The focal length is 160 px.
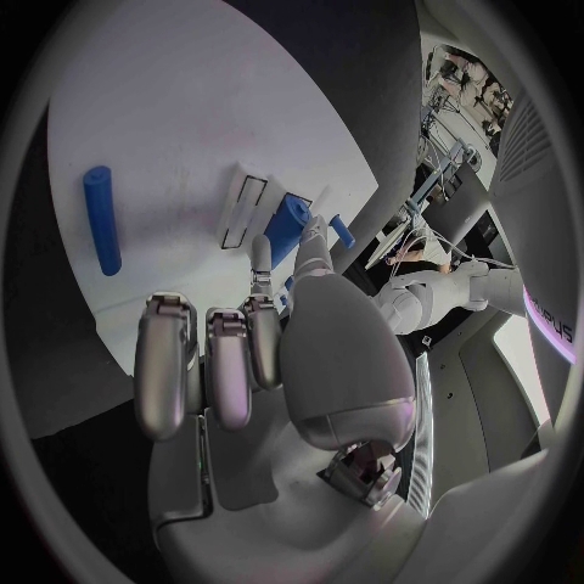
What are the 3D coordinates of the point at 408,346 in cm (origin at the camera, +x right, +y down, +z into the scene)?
(218.6, 79.3, 243.4)

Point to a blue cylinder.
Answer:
(101, 219)

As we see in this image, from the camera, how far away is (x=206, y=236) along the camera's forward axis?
0.12 m

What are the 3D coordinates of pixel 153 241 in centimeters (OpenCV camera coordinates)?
(-9.4, -2.8, 9.1)

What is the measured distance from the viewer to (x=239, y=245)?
5.53 inches

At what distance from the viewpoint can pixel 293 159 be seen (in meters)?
0.12

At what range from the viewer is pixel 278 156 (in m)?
0.11

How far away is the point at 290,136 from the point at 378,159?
19.2 centimetres

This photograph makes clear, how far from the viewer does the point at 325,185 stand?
0.569ft

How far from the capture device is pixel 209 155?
0.08 meters

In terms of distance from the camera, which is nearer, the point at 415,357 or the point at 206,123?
the point at 206,123

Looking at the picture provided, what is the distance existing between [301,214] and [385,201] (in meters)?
0.38

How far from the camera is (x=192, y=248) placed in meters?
0.12

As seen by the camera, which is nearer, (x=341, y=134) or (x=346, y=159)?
(x=341, y=134)

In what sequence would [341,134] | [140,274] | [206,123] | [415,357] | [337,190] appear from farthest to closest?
[415,357] → [337,190] → [341,134] → [140,274] → [206,123]

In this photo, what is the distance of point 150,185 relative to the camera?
0.07m

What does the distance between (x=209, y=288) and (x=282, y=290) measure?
0.572 feet

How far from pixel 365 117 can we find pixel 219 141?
156 mm

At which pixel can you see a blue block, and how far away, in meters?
(288, 226), 0.129 meters
